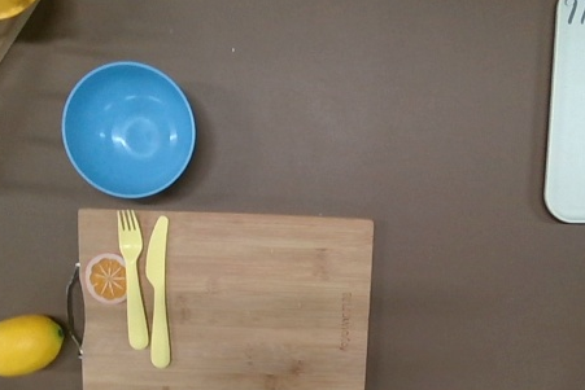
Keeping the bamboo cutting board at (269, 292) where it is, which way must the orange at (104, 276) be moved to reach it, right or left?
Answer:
right
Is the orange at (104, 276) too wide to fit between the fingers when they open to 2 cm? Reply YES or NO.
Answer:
YES
